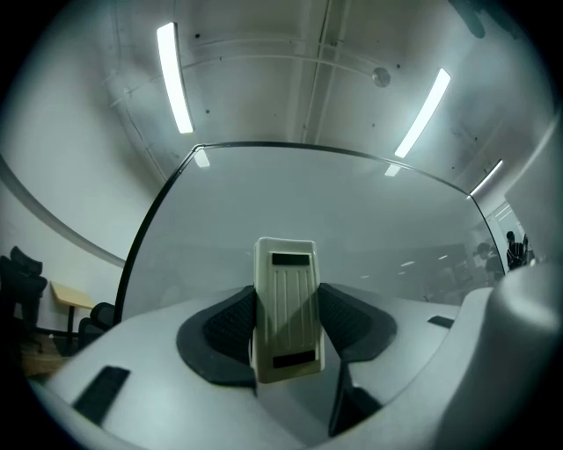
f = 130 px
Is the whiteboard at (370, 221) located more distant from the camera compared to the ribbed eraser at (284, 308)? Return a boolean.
True
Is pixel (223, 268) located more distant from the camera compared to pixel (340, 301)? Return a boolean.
True
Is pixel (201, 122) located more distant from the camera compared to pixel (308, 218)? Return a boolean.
True
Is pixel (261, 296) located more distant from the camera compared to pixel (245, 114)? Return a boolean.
False
